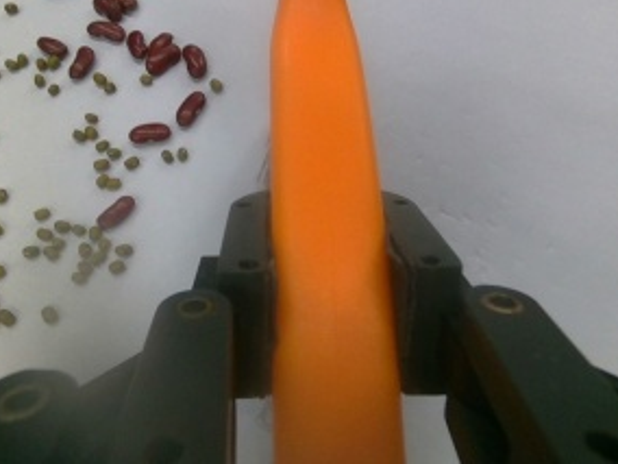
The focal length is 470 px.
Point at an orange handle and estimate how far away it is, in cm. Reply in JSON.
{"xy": [327, 160], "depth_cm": 8.0}
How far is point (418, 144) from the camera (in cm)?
17.8
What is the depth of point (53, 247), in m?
0.161
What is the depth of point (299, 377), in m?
0.073
